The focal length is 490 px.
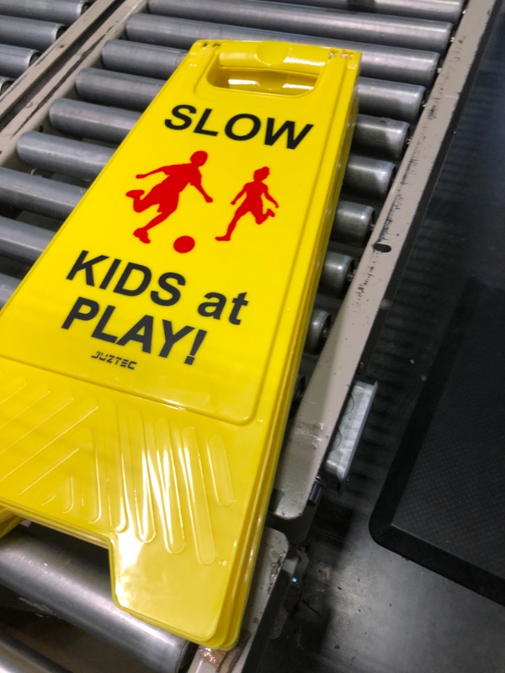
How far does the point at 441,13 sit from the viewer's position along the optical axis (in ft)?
3.19

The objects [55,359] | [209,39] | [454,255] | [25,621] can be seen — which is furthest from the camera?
[454,255]

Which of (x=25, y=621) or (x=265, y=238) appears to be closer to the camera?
(x=265, y=238)

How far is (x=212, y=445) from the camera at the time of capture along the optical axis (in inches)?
21.5

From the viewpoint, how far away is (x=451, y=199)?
1310 millimetres

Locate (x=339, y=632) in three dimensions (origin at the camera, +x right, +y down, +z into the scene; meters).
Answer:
(0.16, 0.55, 0.90)

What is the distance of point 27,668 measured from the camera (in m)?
0.57

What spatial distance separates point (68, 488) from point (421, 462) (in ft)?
2.21

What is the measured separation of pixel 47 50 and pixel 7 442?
3.02 feet

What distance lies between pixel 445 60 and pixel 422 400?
66 centimetres

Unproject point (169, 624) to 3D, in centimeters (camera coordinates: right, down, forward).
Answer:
(-8, 28, 47)

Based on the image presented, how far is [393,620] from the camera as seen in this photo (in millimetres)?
899

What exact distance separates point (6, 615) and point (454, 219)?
1317 millimetres

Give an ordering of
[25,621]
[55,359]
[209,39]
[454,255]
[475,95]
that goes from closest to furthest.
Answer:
[55,359] → [25,621] → [209,39] → [454,255] → [475,95]

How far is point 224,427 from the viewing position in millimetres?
554

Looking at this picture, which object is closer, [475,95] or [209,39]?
[209,39]

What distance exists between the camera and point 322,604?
3.01ft

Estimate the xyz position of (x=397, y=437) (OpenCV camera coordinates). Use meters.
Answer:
(0.30, 0.21, 1.01)

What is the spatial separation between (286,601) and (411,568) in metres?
0.25

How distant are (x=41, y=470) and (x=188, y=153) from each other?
0.50 meters

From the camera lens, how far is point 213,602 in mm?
479

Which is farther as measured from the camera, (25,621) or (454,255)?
(454,255)

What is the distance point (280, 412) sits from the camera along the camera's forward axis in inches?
22.8
